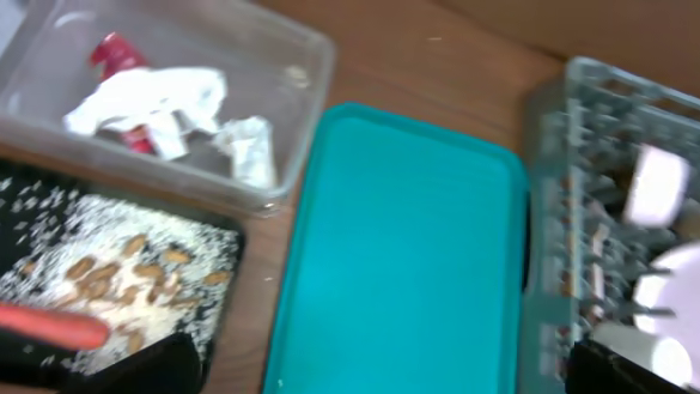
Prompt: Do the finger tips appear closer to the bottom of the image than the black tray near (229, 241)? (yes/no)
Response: yes

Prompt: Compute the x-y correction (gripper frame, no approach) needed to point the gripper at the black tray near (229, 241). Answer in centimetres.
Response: left: 17.4, down: 14.4

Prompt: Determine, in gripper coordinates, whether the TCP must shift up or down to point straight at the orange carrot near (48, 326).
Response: down

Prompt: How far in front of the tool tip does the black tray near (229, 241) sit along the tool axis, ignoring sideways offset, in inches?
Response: 12.1

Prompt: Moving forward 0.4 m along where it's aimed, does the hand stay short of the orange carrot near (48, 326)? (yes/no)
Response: no

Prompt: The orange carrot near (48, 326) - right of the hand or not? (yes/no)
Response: no

